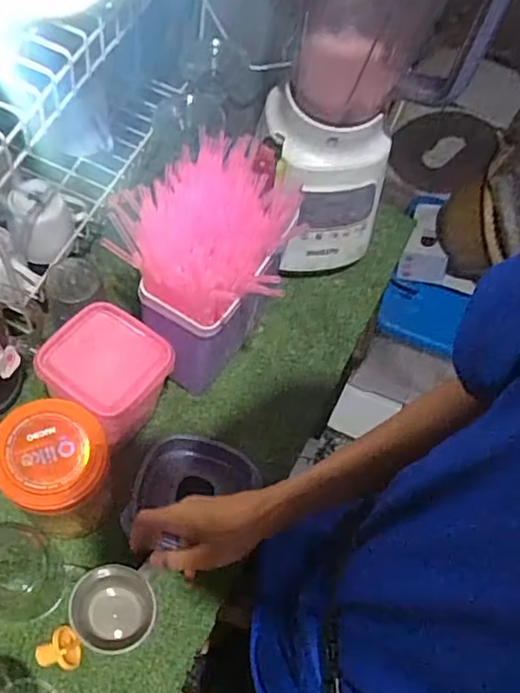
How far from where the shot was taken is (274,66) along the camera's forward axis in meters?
0.818

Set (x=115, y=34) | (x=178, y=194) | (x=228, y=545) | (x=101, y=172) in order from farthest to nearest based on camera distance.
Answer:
(x=101, y=172) → (x=115, y=34) → (x=178, y=194) → (x=228, y=545)

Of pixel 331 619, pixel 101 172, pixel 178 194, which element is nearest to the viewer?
pixel 331 619

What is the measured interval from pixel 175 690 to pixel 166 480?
228 mm

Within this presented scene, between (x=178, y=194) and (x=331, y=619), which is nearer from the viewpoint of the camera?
(x=331, y=619)

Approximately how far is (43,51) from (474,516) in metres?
0.523

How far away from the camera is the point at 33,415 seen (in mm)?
502

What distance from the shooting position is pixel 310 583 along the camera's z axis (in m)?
0.444

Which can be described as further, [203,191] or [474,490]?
[203,191]

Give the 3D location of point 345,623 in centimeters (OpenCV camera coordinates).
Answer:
(5.9, 19.6, 37.8)

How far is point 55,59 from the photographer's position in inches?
21.91

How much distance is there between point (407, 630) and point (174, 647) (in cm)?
33.9

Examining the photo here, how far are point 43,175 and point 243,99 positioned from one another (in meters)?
0.292

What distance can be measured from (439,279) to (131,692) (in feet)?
4.298

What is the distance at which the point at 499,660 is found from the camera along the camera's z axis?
0.239 m

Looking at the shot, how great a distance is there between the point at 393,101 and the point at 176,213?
0.959ft

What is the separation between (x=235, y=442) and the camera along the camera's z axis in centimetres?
68.8

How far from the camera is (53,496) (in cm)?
46.8

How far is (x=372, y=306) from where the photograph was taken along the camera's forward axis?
0.823 meters

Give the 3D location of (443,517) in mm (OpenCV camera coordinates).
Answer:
(97, 97, 314)

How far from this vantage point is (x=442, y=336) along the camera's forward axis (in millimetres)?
1529

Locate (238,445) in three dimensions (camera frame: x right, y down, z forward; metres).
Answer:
(-0.030, 0.129, 0.688)

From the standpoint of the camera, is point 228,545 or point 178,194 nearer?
point 228,545
